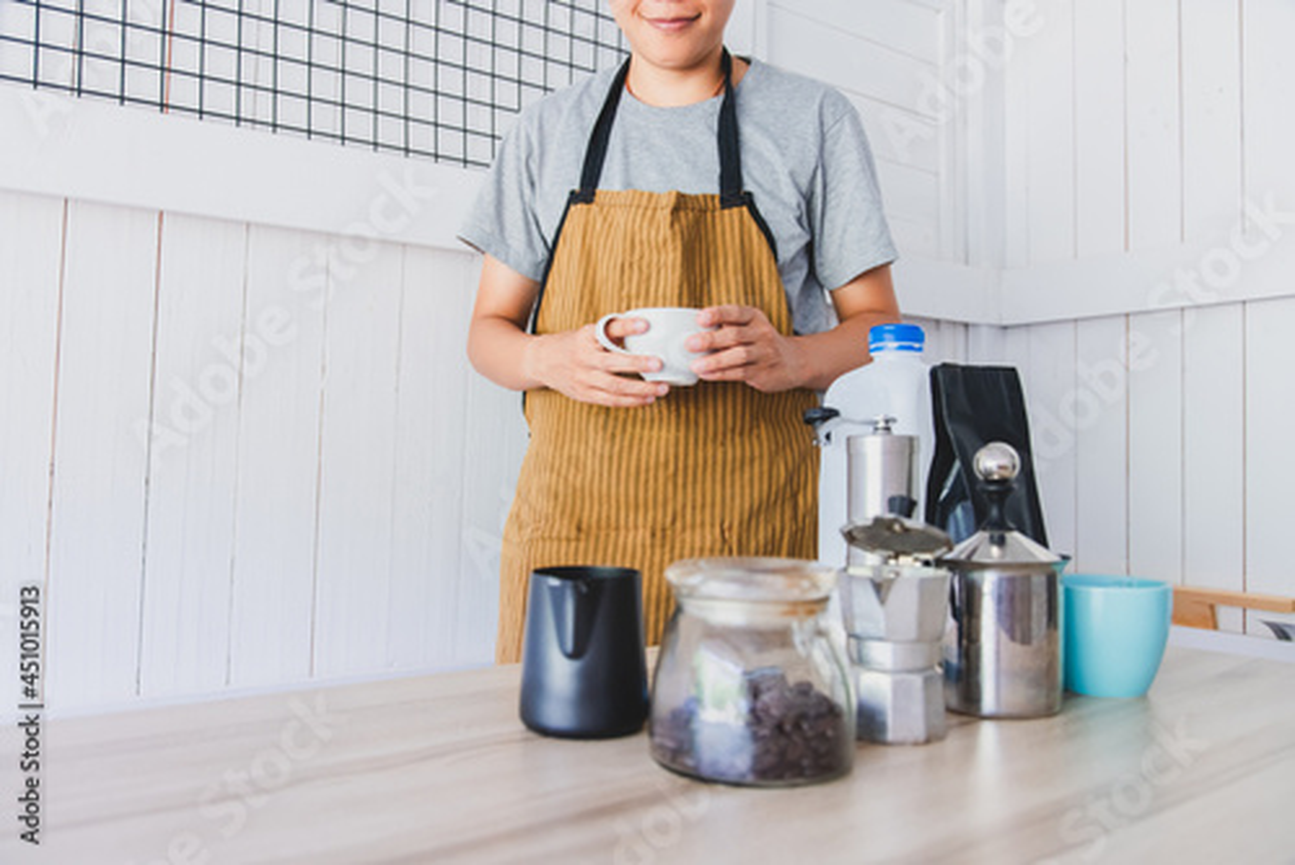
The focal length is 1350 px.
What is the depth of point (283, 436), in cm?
159.2
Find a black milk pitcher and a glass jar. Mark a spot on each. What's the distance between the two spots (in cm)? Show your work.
Black milk pitcher: pixel (584, 653), depth: about 83.1 cm
Glass jar: pixel (752, 677), depth: about 76.7 cm
Difference across the image: about 9.8 cm
Depth difference = 83.1 - 76.7 = 6.4 cm
Distance = sqrt(difference across the image^2 + depth difference^2) = sqrt(9.8^2 + 6.4^2) = 11.7 cm
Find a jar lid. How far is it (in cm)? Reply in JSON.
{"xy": [752, 584], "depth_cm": 77.1}
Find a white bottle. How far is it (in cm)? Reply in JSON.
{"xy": [858, 415], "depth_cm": 118.2}
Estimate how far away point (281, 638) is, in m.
1.596
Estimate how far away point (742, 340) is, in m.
1.262
